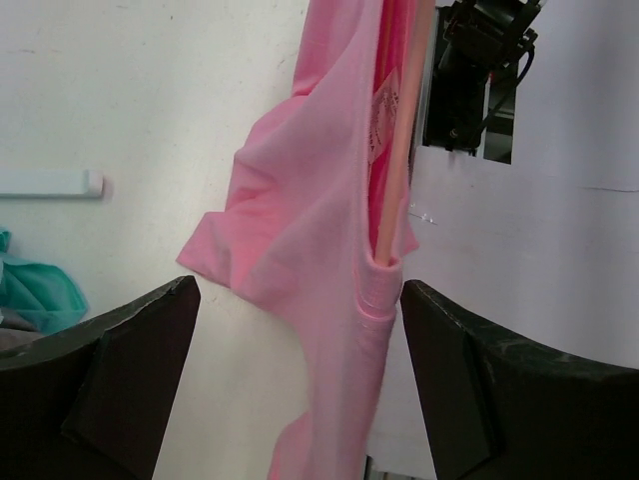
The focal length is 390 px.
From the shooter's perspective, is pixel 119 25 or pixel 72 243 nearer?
pixel 72 243

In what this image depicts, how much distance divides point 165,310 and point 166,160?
0.403 meters

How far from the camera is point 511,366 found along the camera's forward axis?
0.227 ft

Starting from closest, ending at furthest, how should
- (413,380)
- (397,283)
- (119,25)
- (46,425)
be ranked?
(46,425) < (397,283) < (413,380) < (119,25)

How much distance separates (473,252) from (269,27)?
1.293 ft

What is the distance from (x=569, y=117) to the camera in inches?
20.08

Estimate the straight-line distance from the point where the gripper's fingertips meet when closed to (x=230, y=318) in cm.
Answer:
31.7

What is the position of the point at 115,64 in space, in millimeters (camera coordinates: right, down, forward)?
(-256, -233, 504)

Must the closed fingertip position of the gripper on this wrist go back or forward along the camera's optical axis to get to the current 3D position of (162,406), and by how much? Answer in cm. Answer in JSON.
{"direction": "back", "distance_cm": 3.1}

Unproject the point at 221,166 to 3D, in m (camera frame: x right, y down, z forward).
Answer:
(-0.112, -0.095, 0.481)

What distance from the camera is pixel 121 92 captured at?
49.7 cm

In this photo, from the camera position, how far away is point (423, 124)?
49.5 cm

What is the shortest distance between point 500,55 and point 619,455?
433 millimetres

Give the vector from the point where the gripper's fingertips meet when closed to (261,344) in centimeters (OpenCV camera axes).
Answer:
(-5.2, 9.7, 29.2)

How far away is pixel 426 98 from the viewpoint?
50.2 centimetres

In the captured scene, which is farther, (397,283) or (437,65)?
(437,65)

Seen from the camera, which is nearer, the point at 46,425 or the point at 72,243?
the point at 46,425

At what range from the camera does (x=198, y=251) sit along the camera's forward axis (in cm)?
45.9

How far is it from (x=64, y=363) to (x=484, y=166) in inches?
20.00

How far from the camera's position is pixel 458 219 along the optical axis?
0.475 m

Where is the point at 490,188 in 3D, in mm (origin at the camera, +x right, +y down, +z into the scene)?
(222, -69, 485)

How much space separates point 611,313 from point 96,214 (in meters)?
0.624

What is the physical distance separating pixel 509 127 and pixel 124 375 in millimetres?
540

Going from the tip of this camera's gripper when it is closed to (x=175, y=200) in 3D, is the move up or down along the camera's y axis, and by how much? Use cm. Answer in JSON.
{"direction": "up", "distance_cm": 6.9}

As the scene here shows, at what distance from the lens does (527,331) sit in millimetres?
452

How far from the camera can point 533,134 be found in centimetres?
50.3

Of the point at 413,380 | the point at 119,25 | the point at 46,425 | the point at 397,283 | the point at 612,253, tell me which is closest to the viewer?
the point at 46,425
